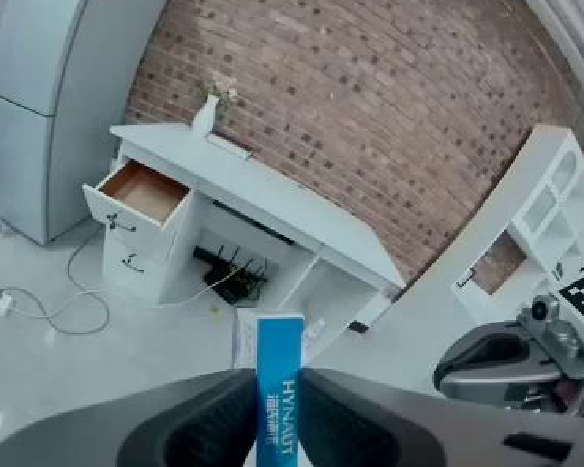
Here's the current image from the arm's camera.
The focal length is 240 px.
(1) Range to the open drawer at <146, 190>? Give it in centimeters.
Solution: approx. 93.5 cm
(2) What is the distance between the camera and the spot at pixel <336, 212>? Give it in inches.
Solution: approx. 54.1 in
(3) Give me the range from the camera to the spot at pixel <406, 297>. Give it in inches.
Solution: approx. 68.7 in
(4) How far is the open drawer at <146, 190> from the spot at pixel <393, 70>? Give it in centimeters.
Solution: approx. 142.3 cm
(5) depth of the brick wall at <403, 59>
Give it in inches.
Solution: approx. 45.5 in
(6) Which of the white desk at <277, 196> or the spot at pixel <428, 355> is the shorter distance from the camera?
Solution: the white desk at <277, 196>
